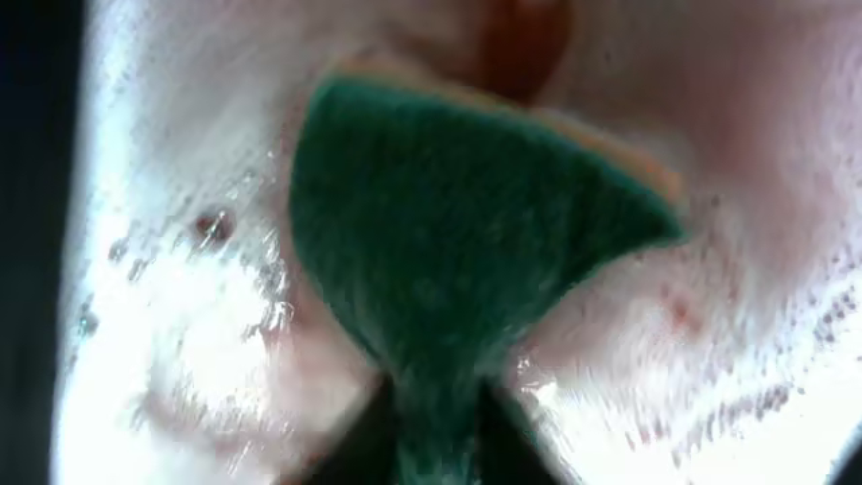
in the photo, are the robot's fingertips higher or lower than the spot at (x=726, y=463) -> higher
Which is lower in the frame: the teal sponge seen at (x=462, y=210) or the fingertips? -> the fingertips
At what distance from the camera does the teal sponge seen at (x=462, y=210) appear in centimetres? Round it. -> about 8 cm
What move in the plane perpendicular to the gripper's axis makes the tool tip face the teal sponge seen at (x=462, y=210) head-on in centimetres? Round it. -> right by 1 cm / up by 4 cm
